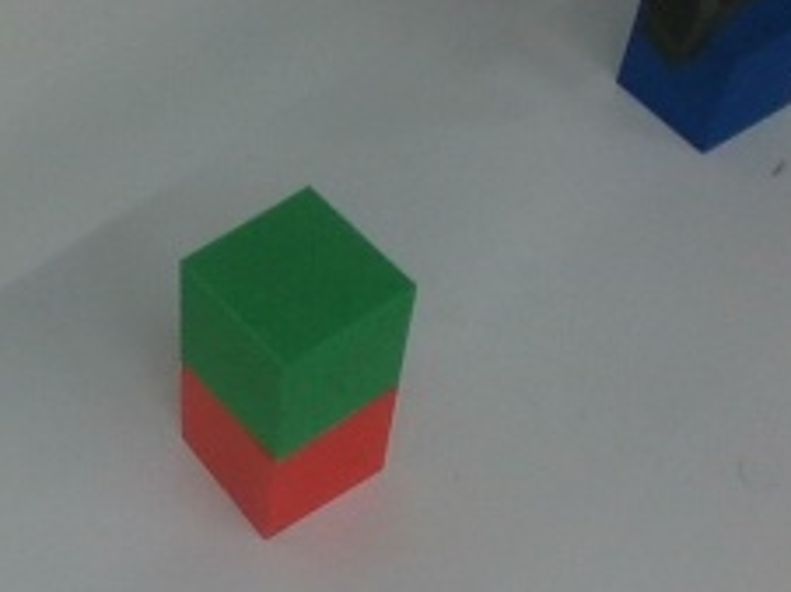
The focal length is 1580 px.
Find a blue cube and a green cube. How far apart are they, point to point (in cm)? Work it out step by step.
Blue cube: at (715, 92), depth ~ 59.4 cm
Green cube: at (295, 296), depth ~ 44.9 cm
Gap across the image ~ 18.1 cm
Depth gap = 59.4 - 44.9 = 14.5 cm
Straight-line distance = sqrt(gap across the image**2 + depth gap**2) = sqrt(18.1**2 + 14.5**2) = 23.2 cm
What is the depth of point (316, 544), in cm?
51.1
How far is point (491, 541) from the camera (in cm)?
51.4
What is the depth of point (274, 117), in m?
0.62
